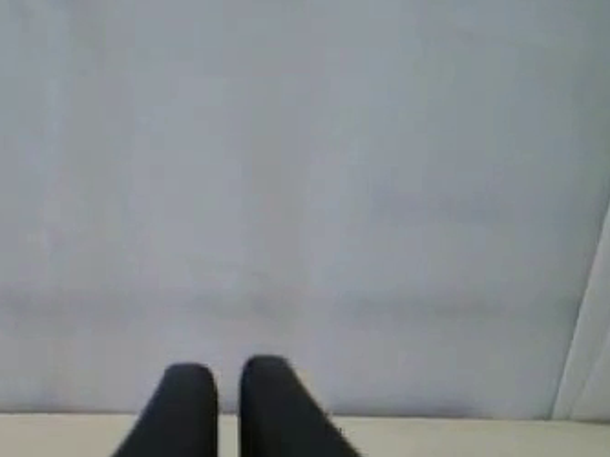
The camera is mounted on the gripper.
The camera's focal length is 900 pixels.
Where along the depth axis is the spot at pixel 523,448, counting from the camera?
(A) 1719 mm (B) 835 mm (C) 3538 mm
B
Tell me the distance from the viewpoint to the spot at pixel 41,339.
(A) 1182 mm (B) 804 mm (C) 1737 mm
B
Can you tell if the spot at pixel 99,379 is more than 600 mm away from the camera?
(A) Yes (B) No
A
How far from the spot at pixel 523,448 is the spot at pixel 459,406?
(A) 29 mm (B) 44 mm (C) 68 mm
C
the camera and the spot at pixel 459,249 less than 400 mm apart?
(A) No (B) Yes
A
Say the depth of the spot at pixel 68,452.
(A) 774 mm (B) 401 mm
A
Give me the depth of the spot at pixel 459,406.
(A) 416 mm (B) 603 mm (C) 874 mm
C
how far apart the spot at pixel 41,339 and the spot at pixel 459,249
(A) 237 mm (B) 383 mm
B
